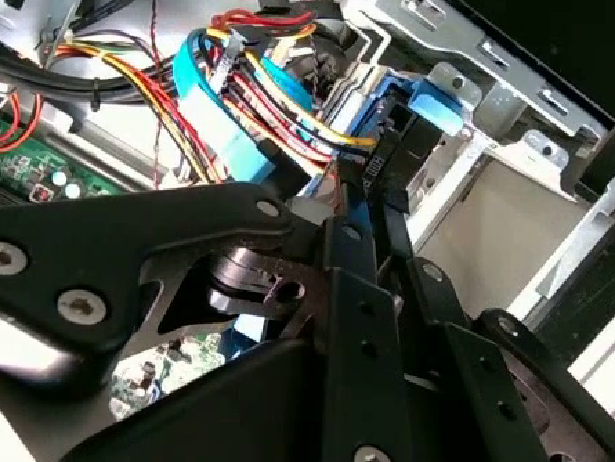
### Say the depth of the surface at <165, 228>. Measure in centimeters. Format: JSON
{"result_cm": 9.1}

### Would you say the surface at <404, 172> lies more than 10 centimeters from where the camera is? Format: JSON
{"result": true}

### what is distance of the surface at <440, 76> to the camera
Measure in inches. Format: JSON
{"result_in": 6.4}

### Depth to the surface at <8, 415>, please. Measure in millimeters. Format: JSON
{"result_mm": 65}

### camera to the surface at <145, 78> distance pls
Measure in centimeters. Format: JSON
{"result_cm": 25.4}

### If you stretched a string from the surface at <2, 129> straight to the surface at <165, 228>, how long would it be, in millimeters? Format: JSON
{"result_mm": 267}

